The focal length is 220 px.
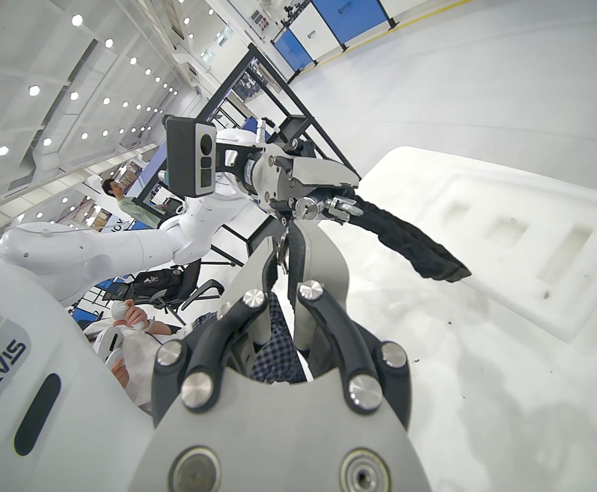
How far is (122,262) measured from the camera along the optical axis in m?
0.394

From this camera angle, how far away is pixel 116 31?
13.023ft

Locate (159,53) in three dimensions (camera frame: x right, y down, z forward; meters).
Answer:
(-3.284, -4.482, 5.231)

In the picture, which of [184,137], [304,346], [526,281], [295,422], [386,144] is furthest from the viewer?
[386,144]

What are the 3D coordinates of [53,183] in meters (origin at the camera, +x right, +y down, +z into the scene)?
(-5.355, -1.133, 4.676)

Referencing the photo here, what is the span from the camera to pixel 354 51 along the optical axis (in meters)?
3.671

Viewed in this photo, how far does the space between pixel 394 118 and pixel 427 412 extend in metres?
2.084

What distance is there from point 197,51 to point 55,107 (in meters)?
3.338

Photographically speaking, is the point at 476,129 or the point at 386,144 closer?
the point at 476,129

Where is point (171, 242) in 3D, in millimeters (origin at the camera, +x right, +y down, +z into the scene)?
(-248, 18, 457)

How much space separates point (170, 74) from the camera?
560.6 cm

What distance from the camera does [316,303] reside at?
0.080 m

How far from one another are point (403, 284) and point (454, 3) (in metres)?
3.587

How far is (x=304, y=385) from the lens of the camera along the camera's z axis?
60mm

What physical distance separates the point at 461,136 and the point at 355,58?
3.070 m

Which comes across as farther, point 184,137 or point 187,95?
point 187,95

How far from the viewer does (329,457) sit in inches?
1.85

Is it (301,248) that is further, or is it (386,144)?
(386,144)

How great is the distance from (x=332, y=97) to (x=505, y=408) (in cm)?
368.9

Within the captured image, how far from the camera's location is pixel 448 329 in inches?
13.88

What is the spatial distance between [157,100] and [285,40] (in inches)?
144.48

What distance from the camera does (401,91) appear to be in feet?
6.566

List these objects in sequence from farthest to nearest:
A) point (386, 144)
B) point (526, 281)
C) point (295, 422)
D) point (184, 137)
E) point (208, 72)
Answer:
point (208, 72), point (386, 144), point (526, 281), point (184, 137), point (295, 422)
